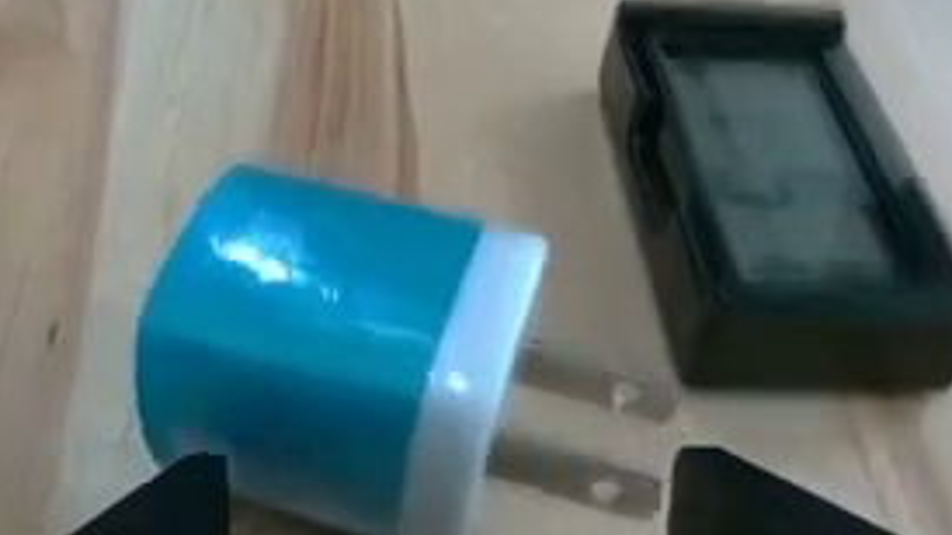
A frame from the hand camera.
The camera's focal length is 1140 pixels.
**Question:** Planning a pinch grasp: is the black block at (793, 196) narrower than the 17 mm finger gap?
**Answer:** Nope.

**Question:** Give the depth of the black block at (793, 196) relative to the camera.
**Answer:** Approximately 5.7 in.

